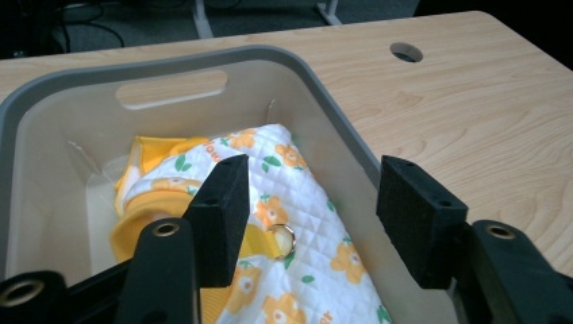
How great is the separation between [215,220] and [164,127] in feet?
0.642

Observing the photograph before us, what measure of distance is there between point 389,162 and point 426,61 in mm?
385

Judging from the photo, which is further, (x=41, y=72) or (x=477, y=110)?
(x=477, y=110)

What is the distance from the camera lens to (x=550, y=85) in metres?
0.420

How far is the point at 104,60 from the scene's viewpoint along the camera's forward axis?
32.2cm

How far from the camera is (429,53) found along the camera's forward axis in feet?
1.401

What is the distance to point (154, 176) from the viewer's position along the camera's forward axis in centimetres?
19.8

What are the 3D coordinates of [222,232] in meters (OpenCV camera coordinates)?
(-0.016, 0.018, 0.074)

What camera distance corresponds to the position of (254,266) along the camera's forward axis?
0.168 m

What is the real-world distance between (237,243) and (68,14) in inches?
68.36

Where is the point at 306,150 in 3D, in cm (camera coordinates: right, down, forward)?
(1.6, -1.0, 24.8)

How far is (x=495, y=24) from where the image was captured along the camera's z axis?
51.0 centimetres

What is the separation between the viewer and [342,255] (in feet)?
0.644

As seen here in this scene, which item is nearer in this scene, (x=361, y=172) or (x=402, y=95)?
(x=361, y=172)

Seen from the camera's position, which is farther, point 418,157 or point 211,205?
point 418,157

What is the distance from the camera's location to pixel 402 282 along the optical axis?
176 millimetres

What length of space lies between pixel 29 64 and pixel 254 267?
0.322m

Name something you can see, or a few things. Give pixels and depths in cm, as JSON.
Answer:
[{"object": "grey bin", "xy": [325, 122], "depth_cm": 21.2}, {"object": "flowered quilted cloth", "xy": [291, 223], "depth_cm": 21.3}]
